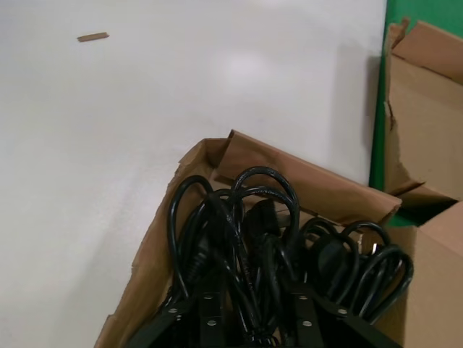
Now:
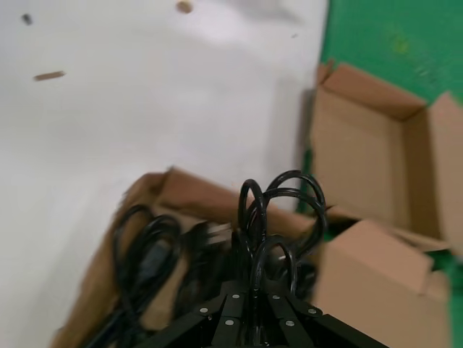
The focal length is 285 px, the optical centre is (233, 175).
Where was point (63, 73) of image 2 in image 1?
[107, 35]
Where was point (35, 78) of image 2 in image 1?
[77, 39]
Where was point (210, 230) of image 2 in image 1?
[276, 208]
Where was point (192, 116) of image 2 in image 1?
[247, 82]
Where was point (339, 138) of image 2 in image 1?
[414, 110]
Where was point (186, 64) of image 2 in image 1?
[238, 27]
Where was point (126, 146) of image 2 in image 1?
[176, 114]
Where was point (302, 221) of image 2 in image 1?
[388, 200]
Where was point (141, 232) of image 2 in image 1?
[197, 208]
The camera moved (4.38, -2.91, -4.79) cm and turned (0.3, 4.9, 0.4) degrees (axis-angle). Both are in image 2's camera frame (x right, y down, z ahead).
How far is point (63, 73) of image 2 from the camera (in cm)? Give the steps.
Match in image 1: (107, 35)
Lens distortion: small
Without the rotation = (107, 35) rotated by (-0.3, -4.9, -0.4) degrees = (76, 32)
Disparity in y = 32 - 73 = -41 px
Pixels from centre = 32 - 175 = -143 px
Depth = (focal length * move down - pixels from centre * move ahead) / disparity = (285 * (-2.91) - (-143) * (-4.79)) / (-41) = (-829.35 - 684.97) / (-41) = -1514.32 / (-41) = 36.9 cm
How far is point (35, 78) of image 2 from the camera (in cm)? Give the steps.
Match in image 1: (77, 39)
Lens distortion: small
Without the rotation = (77, 39) rotated by (-0.3, -4.9, -0.4) degrees = (43, 35)
Disparity in y = 35 - 78 = -43 px
Pixels from centre = 35 - 175 = -140 px
Depth = (focal length * move down - pixels from centre * move ahead) / disparity = (285 * (-2.91) - (-140) * (-4.79)) / (-43) = (-829.35 - 670.6) / (-43) = -1499.95 / (-43) = 34.9 cm
